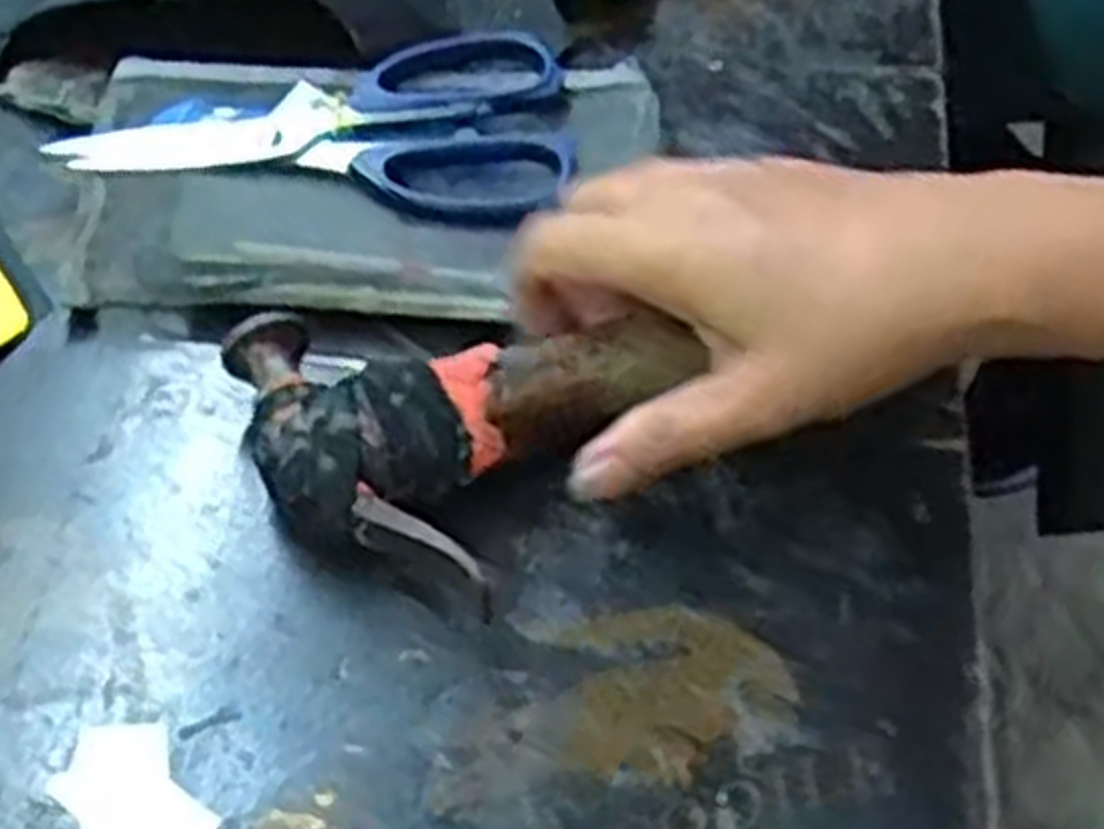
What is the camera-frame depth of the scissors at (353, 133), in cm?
55.9
